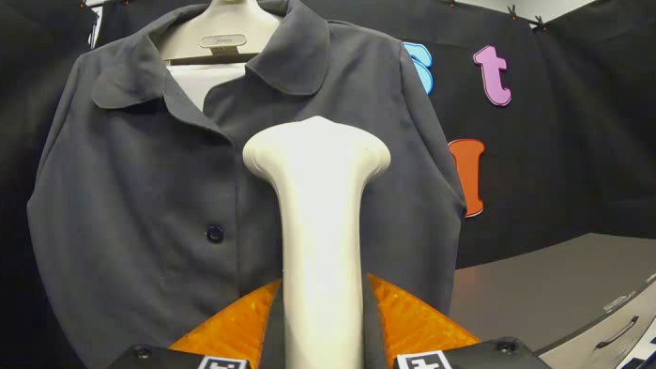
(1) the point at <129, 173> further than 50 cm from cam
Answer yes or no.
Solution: No.
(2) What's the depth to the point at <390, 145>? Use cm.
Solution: Approx. 29.6 cm.
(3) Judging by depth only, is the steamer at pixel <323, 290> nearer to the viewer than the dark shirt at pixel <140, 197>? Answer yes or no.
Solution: Yes.
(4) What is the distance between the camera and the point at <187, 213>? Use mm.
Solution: Approx. 252 mm.
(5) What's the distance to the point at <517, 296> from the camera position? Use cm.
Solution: Approx. 38.7 cm.
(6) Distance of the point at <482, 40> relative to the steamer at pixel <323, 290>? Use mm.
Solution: Approx. 1452 mm.
